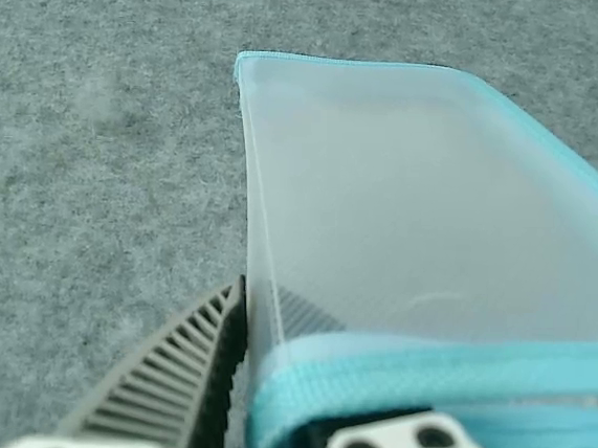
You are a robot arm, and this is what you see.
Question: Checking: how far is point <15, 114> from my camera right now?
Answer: ~23.1 cm

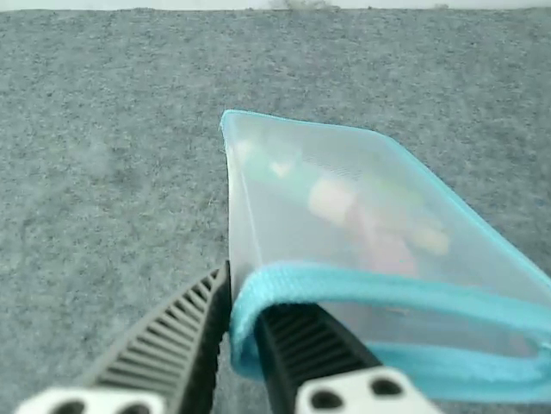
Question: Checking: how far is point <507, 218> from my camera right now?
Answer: ~23.5 cm

